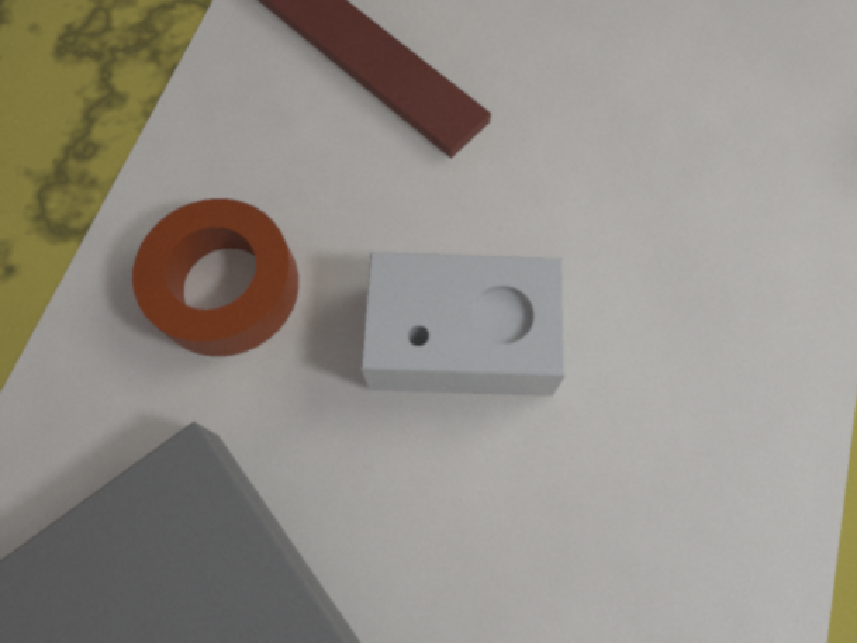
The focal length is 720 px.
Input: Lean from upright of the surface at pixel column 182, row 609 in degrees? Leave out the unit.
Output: 90
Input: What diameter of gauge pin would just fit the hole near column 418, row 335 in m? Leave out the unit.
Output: 0.007
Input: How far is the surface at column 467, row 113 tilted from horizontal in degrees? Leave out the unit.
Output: 0
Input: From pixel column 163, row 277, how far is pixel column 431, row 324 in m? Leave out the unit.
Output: 0.098
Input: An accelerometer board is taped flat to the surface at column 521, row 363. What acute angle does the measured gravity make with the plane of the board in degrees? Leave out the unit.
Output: 90
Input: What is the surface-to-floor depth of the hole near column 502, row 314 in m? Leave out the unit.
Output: 0.004
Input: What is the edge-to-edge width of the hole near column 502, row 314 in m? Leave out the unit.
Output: 0.021
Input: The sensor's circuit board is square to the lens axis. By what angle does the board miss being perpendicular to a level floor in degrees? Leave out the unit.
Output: 71
